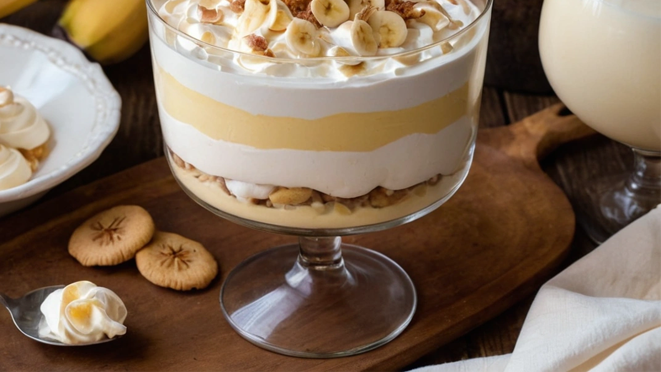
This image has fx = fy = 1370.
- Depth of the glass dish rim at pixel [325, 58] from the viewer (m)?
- It's about 0.621 metres away.
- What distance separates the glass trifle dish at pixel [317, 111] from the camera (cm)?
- Roughly 63.7 centimetres from the viewpoint.
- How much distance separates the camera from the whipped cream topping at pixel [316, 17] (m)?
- 0.662 metres or so.
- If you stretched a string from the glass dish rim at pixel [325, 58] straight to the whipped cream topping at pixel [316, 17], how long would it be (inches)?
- Close to 1.8 inches.
